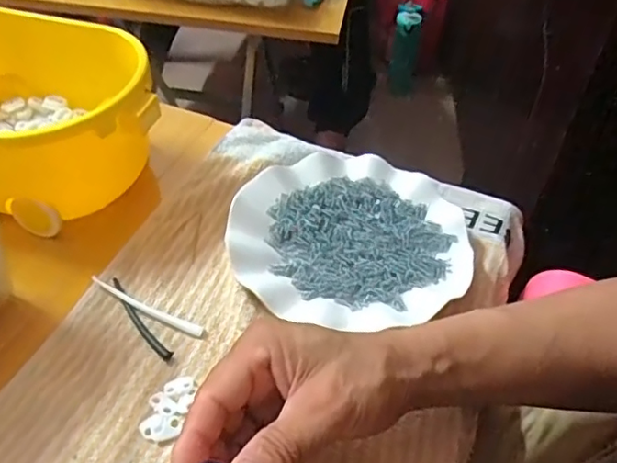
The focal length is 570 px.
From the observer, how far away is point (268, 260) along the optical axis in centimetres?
43.6

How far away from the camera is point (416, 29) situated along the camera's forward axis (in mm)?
1369

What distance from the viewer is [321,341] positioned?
29.2 centimetres

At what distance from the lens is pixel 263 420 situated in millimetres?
309

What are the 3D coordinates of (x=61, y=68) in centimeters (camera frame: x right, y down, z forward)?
(-22.6, -15.0, 52.7)

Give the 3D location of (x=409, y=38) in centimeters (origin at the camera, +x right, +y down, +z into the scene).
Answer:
(24.1, -46.3, 137.7)

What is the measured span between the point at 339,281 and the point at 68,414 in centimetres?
20.0

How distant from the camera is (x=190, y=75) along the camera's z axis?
162.0cm

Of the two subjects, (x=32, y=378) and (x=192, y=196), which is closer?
(x=32, y=378)

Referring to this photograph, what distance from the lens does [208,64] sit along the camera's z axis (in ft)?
5.255

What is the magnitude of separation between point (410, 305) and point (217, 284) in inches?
5.66

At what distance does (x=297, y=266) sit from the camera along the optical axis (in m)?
0.436

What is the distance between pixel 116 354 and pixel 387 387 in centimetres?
19.4

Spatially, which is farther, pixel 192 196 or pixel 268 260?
pixel 192 196

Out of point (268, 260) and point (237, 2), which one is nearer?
point (268, 260)

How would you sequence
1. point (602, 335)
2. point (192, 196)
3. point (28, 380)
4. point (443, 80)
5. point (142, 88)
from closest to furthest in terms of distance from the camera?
point (602, 335) → point (28, 380) → point (142, 88) → point (192, 196) → point (443, 80)

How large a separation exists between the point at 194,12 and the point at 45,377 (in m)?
0.538

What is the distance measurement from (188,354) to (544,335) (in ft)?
0.741

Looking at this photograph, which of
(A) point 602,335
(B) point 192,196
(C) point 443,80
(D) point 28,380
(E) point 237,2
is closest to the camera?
(A) point 602,335

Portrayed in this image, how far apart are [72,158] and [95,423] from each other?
7.31 inches

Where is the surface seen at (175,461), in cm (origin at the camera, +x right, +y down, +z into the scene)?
(-6.1, 10.6, 26.5)

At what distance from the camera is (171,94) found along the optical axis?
132.8 centimetres

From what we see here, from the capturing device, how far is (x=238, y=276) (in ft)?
1.347
